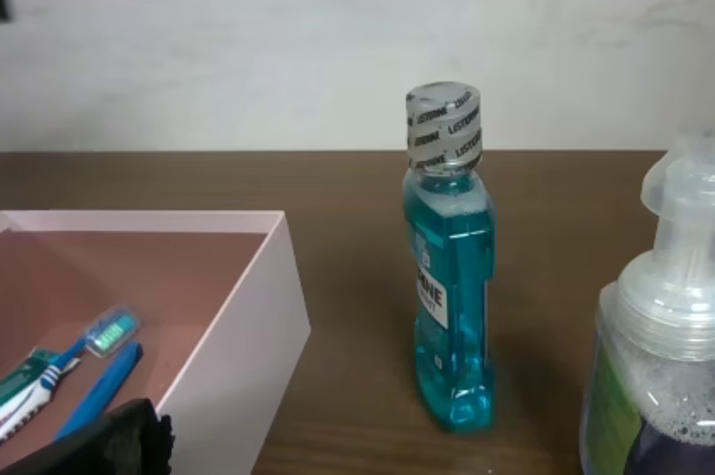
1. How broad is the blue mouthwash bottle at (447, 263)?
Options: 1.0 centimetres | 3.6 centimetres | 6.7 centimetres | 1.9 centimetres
3.6 centimetres
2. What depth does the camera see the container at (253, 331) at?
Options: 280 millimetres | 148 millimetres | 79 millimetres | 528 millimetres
280 millimetres
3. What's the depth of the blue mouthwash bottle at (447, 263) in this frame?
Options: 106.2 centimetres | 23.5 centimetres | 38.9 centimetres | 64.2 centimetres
23.5 centimetres
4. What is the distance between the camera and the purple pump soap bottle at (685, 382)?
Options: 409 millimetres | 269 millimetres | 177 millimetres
177 millimetres
